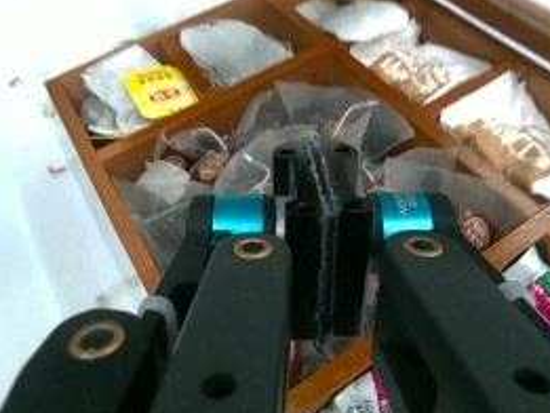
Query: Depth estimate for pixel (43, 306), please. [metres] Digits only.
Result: 0.214
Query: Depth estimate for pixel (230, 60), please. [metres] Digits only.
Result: 0.224
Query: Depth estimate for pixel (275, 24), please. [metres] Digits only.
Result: 0.248
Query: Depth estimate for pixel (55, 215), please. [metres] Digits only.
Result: 0.244
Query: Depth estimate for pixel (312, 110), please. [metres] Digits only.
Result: 0.204
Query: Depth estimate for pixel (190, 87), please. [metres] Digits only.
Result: 0.221
